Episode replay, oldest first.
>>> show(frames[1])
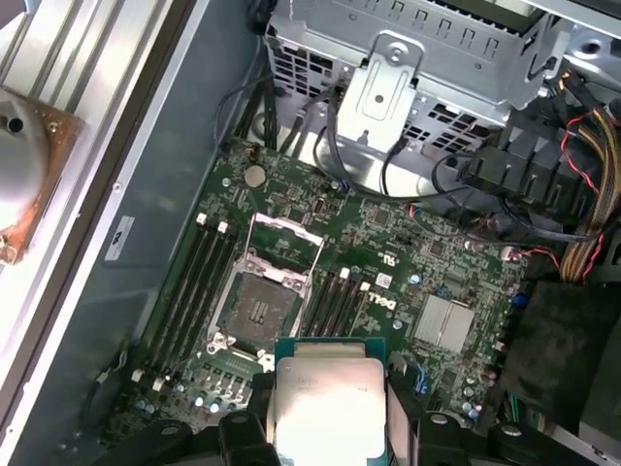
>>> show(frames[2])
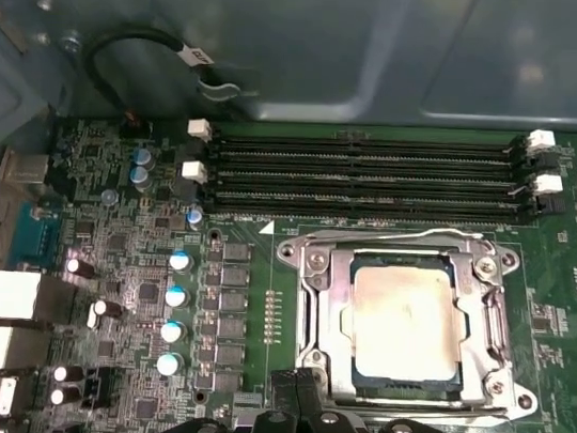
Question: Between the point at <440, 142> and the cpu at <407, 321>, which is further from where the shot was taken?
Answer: The point at <440, 142>.

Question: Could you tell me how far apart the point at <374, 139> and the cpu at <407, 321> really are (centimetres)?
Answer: 8.4 centimetres.

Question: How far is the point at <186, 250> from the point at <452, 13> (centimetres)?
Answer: 13.4 centimetres.

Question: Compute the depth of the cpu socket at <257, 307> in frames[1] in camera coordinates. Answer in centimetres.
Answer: 35.0 centimetres.

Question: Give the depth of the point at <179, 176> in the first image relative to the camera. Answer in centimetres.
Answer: 29.1 centimetres.

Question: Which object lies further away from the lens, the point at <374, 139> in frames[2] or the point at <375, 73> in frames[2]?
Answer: The point at <374, 139> in frames[2].

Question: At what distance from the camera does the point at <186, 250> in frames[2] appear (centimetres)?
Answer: 18.2 centimetres.

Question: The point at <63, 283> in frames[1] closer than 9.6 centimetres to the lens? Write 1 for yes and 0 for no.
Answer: 0

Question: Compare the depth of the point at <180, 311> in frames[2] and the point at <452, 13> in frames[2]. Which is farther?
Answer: The point at <180, 311> in frames[2].

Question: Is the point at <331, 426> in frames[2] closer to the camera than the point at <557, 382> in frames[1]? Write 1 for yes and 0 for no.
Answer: 1

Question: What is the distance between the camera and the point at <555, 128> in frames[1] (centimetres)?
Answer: 27.8 centimetres.

